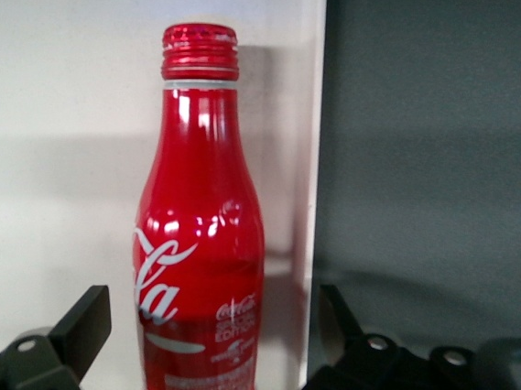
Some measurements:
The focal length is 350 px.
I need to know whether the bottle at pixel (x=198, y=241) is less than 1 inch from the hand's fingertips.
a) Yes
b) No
b) No
